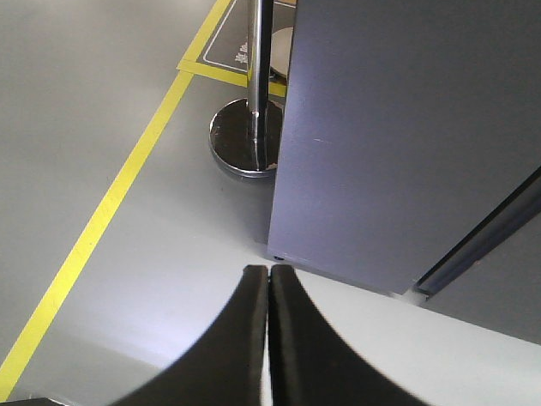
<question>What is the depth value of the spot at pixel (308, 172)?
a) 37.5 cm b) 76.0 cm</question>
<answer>b</answer>
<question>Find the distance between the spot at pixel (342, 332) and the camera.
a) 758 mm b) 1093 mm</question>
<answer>b</answer>
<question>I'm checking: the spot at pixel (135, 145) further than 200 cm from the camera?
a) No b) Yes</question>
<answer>a</answer>
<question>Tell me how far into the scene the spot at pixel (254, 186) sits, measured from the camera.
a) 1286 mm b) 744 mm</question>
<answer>a</answer>
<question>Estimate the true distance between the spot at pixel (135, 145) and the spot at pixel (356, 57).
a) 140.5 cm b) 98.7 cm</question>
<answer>b</answer>
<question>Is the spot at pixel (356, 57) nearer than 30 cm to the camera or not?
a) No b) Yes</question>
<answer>a</answer>
